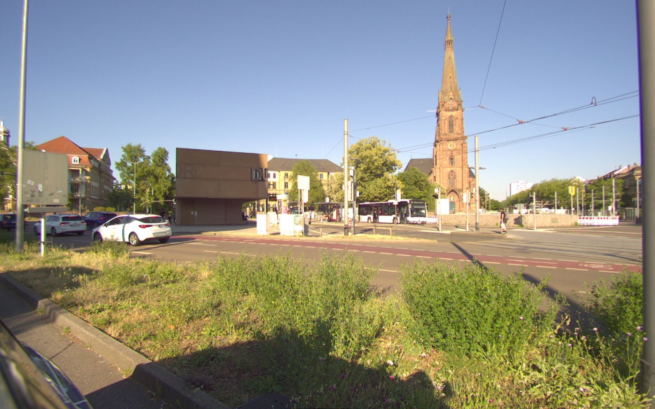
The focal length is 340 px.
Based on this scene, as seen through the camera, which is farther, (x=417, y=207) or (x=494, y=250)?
(x=417, y=207)

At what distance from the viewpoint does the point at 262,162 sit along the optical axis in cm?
3645

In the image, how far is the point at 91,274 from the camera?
7.69 m

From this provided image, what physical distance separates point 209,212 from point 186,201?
8.67 ft

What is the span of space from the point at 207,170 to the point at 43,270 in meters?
26.9

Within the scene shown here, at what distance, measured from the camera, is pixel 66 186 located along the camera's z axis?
11.1 metres

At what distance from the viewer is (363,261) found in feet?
34.6

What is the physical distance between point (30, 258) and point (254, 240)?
965cm

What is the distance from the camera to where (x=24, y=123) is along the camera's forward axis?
12056 mm

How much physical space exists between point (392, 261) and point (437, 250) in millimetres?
4003

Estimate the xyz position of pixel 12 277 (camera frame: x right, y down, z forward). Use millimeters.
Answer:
(-6444, 1503, 7067)

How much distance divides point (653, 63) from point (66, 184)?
1378 cm

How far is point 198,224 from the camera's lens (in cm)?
3702

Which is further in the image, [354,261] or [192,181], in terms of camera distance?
[192,181]

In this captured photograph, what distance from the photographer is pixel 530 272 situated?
338 inches

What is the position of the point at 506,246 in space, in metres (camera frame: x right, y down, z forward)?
(8.60, 1.95, 15.92)

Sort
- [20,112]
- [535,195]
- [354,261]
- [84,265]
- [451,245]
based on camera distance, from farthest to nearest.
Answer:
[535,195] → [451,245] → [20,112] → [354,261] → [84,265]

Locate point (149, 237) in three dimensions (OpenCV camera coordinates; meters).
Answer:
(-7.79, 1.50, 15.38)

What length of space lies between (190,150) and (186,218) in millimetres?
7518

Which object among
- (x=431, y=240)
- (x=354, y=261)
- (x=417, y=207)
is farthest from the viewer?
(x=417, y=207)

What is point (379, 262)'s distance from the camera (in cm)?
1039

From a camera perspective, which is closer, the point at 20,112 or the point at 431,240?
the point at 20,112

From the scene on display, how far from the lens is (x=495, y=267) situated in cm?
931
